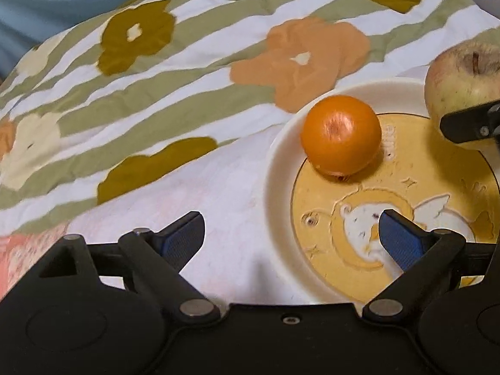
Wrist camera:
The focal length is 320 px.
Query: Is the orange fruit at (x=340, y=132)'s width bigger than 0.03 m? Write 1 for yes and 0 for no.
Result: 1
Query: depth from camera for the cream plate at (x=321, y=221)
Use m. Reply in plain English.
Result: The cream plate at (x=321, y=221) has a depth from the camera of 0.225 m.
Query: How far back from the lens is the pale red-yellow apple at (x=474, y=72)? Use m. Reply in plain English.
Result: The z-distance from the camera to the pale red-yellow apple at (x=474, y=72) is 0.164 m.
